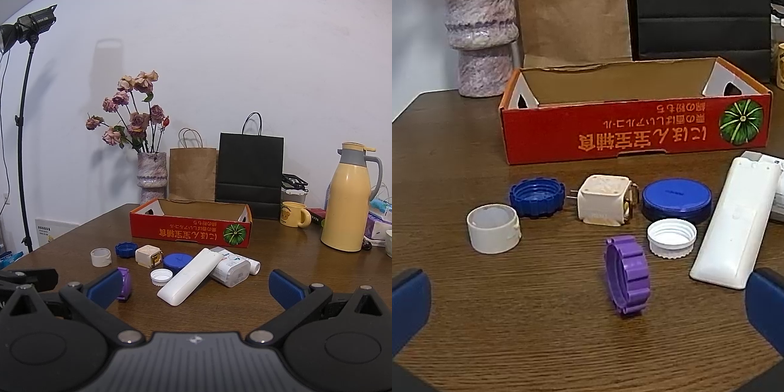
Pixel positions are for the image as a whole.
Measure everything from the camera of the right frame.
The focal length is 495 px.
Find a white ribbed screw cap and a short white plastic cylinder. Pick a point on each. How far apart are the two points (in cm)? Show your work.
White ribbed screw cap: at (672, 239), depth ≈ 39.8 cm
Short white plastic cylinder: at (494, 229), depth ≈ 41.3 cm
Difference across the image ≈ 14.9 cm
Depth difference = 41.3 − 39.8 = 1.5 cm
Straight-line distance = √(difference across the image² + depth difference²) = √(14.9² + 1.5²) = 15.0 cm
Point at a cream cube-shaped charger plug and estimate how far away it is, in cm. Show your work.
Pixel: (607, 200)
Opposite edges: (576, 198), (634, 203)
Size in the image = √((634 − 576)² + (203 − 198)²) = 58 px
Real size ≈ 5.4 cm
Distance from the camera = focal length × real size ÷ size in the image = 495 × 5.4 ÷ 58 = 46.1 cm
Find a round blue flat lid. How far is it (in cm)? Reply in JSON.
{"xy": [677, 200], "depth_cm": 45.4}
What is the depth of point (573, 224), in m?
0.461
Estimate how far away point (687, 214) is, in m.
0.442
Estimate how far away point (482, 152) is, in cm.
65.1
